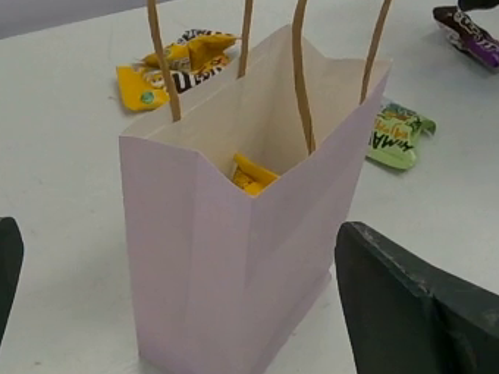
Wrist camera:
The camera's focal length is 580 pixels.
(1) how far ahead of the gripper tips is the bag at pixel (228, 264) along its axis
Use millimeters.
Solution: 64 millimeters
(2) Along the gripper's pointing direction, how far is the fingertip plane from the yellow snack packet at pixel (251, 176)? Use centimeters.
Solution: 16.5 centimeters
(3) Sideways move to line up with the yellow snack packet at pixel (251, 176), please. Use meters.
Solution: Right 0.042 meters
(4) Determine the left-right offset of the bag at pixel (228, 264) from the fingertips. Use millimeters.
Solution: Right 21 millimeters
